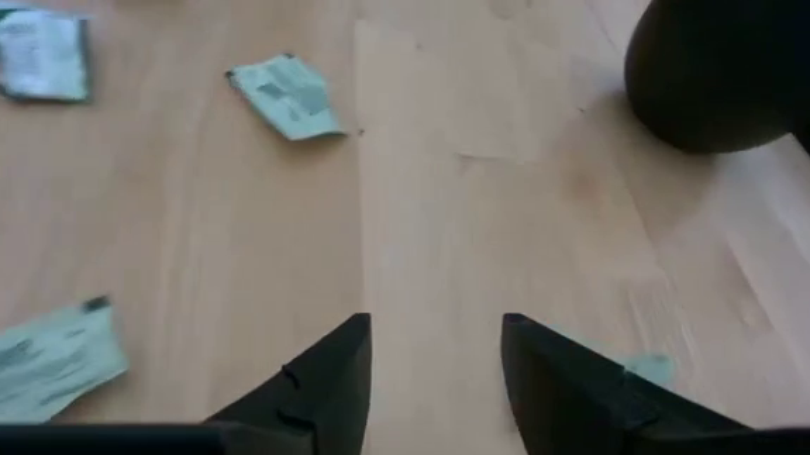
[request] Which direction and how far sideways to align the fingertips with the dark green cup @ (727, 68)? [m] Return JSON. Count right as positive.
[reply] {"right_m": 0.148}
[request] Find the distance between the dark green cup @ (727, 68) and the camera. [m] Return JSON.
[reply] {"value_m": 0.213}
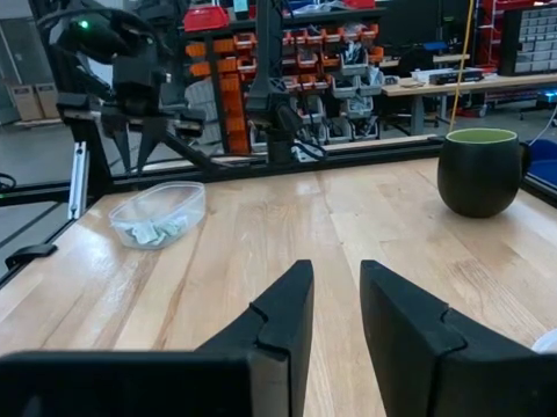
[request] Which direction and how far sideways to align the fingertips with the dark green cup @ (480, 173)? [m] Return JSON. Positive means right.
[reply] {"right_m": 0.214}
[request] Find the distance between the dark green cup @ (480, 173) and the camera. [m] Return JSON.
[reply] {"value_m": 0.461}
